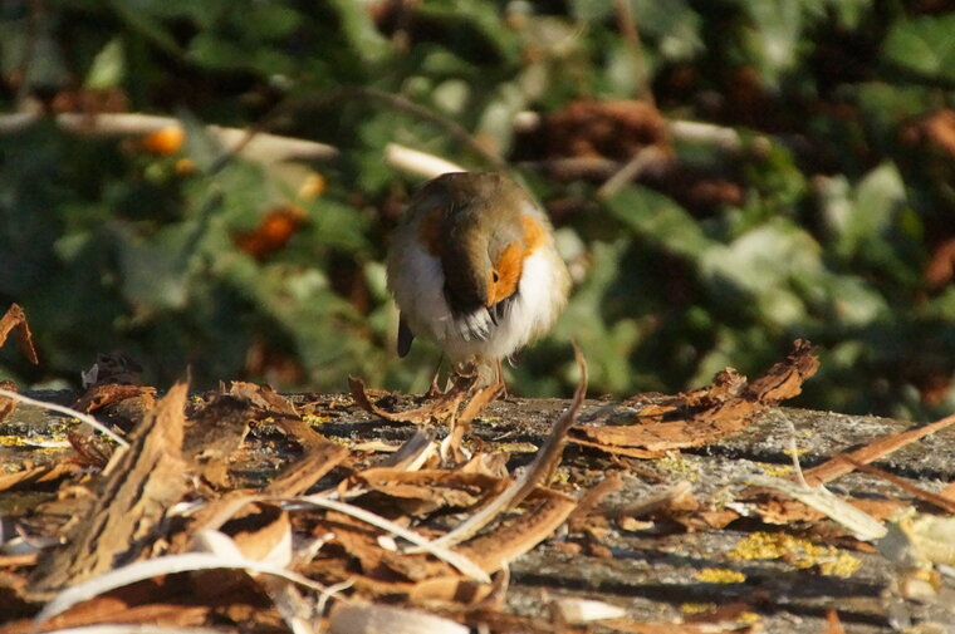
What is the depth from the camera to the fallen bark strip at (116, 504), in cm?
453.3
